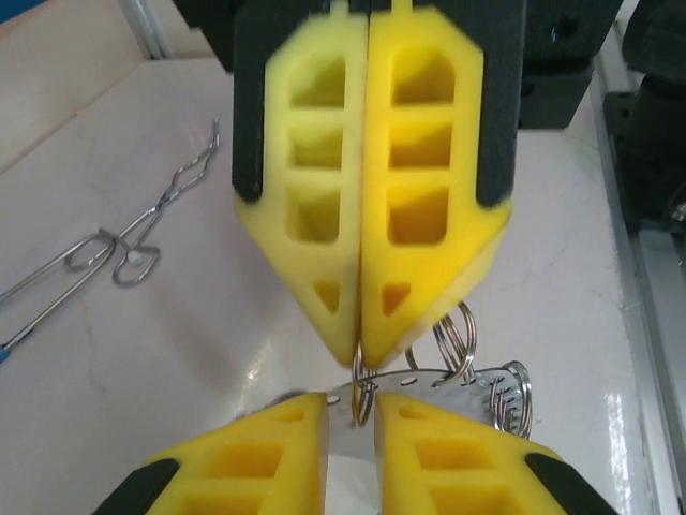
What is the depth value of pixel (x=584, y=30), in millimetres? 97
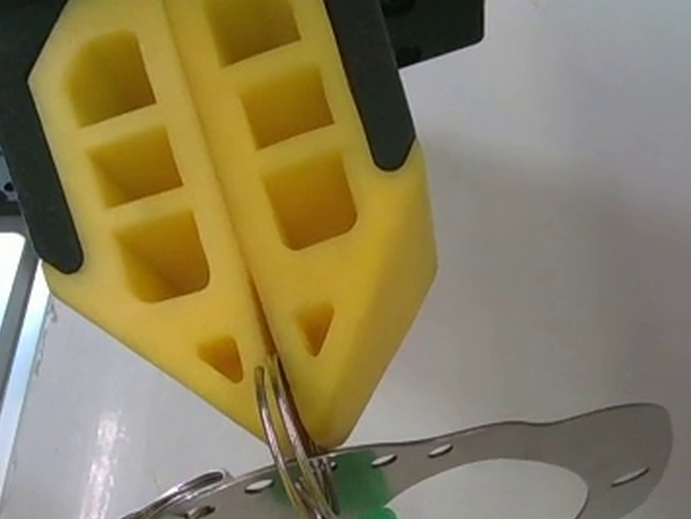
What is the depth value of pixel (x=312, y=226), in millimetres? 104
